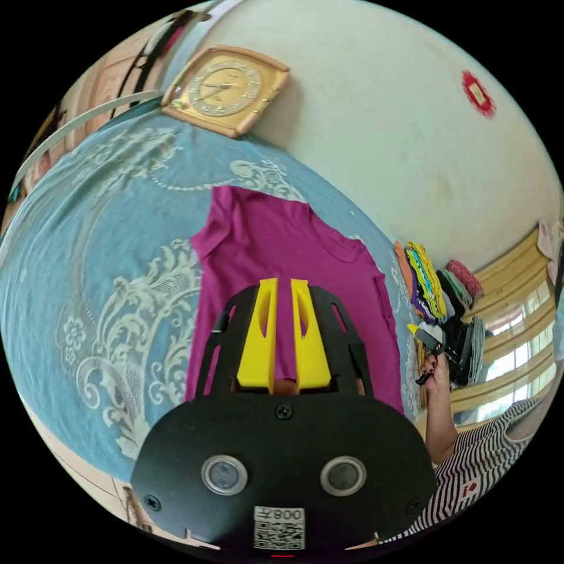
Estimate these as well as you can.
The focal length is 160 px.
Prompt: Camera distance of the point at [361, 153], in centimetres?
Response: Roughly 62.9 centimetres.

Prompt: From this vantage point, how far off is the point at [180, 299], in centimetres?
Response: Roughly 23.2 centimetres.

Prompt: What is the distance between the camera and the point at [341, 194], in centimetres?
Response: Roughly 80.5 centimetres.

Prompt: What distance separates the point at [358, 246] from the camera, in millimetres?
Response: Roughly 589 millimetres.

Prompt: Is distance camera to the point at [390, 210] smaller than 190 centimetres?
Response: Yes.

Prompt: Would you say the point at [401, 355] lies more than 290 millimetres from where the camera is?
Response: Yes.

